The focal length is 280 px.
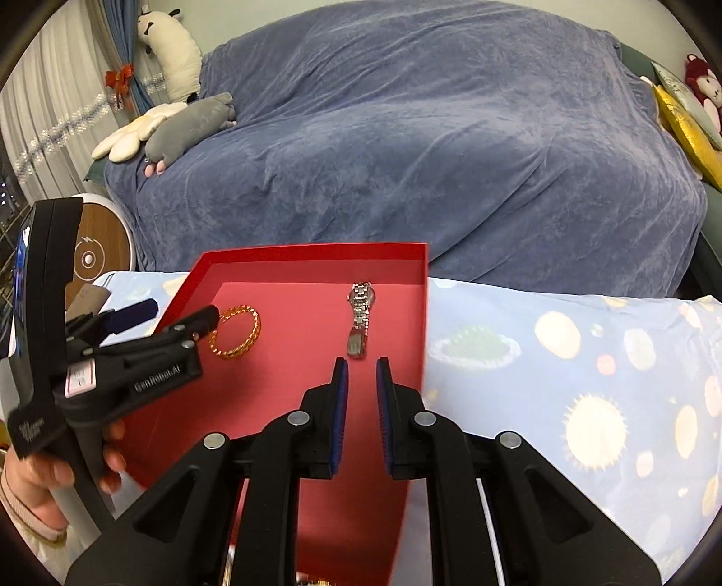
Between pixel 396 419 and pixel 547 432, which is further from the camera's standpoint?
pixel 547 432

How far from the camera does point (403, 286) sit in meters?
0.26

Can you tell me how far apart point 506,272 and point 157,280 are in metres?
0.73

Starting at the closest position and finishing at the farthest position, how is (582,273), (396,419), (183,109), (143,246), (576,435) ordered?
1. (396,419)
2. (576,435)
3. (582,273)
4. (183,109)
5. (143,246)

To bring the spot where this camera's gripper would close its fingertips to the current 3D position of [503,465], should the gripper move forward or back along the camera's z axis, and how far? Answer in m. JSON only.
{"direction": "back", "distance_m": 0.076}

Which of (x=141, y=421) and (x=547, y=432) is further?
(x=141, y=421)

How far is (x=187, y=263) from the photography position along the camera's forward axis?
0.93m

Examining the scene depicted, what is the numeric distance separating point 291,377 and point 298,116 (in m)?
0.93

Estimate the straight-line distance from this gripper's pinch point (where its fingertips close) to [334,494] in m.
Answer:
0.10

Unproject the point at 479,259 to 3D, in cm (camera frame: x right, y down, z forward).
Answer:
(28.8, -8.2, 63.2)

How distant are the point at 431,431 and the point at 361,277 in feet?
0.66

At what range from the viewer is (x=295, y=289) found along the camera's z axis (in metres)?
0.28

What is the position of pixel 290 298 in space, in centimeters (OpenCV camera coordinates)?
(-7.1, 0.5, 27.3)

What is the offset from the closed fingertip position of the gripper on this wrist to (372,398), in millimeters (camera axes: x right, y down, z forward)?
(8, 41, 65)

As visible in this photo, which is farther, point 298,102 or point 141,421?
point 298,102

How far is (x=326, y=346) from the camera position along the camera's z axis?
0.756 feet

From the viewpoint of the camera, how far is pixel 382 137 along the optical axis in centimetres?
56.8

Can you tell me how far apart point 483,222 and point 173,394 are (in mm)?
657

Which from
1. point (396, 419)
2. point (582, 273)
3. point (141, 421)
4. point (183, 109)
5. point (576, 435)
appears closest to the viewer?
point (396, 419)

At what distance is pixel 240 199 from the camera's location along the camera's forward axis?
71.9cm

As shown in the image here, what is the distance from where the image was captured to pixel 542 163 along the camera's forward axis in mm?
484

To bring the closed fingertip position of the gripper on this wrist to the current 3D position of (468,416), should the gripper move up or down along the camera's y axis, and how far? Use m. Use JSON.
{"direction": "down", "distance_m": 0.050}

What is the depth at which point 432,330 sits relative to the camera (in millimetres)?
223

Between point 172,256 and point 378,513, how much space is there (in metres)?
1.14

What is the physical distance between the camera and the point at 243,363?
0.761ft

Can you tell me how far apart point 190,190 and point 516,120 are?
0.99 meters

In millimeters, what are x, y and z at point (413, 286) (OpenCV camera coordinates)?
(48, -6, 254)
